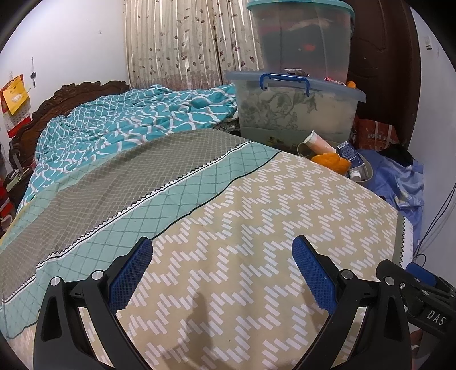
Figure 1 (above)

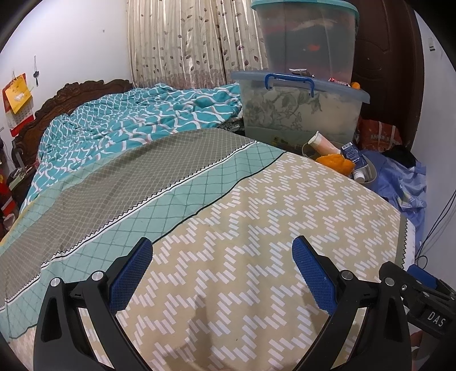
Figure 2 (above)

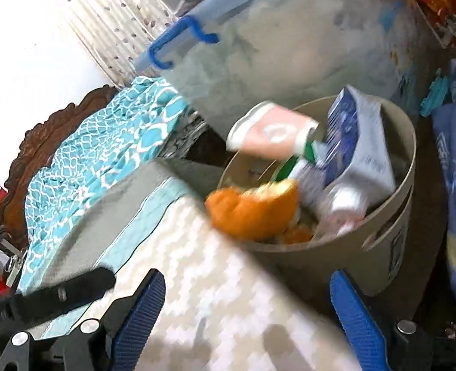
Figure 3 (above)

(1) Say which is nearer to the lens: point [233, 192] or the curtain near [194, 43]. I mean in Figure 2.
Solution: point [233, 192]
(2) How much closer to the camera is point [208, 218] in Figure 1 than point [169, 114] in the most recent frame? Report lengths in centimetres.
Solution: 42.9
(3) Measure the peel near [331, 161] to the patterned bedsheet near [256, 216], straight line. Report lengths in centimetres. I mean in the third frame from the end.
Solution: 20.8
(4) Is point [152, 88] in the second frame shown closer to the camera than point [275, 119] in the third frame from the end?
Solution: no
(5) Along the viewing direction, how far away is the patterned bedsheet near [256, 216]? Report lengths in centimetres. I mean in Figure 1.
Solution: 23.0
